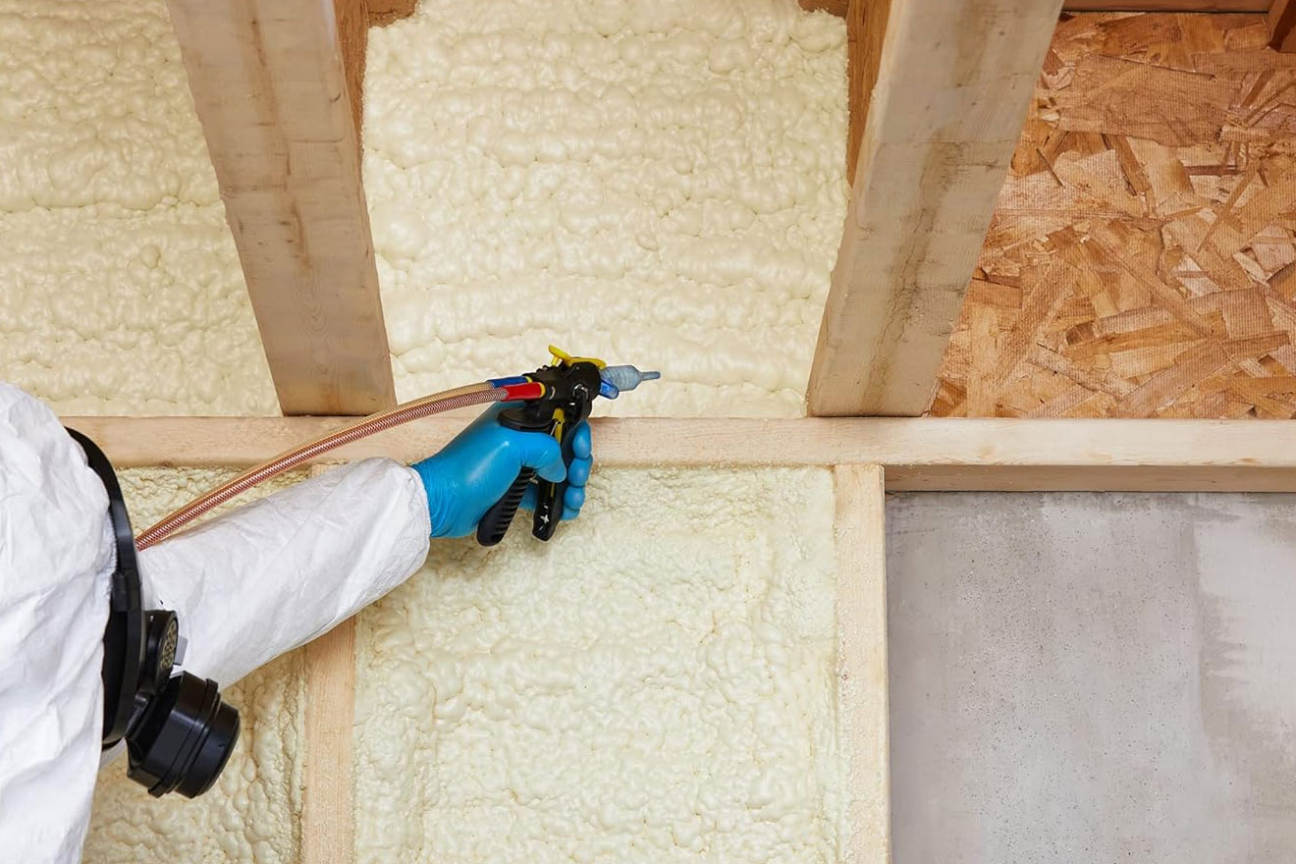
Operator: What's the camera's distance to the flexible supply hose at (322,449)? (Unit: feet) Format: JSON
Robot: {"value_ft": 5.5}
Operator: Which is further into the scene, the spot at pixel (33,612) or the white coverall sleeve at (288,565)? Format: JSON
Robot: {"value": "white coverall sleeve at (288,565)"}
Operator: The spot at pixel (551,122) or the spot at pixel (233,635), which one's closer? Format: JSON
Robot: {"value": "spot at pixel (233,635)"}
Operator: What's the length of the vector from the flexible supply hose at (322,449) to the blue nitrile glove at (497,471)? (Unit: feet) Format: JSON
Robot: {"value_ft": 0.5}
Operator: I need to know if the blue nitrile glove at (497,471) is closer than 3.9 feet to the camera. Format: JSON
Robot: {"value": false}
Operator: Could you estimate how far the black gun handle at (551,499) is from the camera? (Unit: feet) Format: JSON
Robot: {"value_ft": 6.0}
Operator: Could you work out the distance between the white coverall sleeve at (288,565) and the black gun handle at (551,499)? (Unit: feet) Format: JSON
Robot: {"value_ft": 1.1}
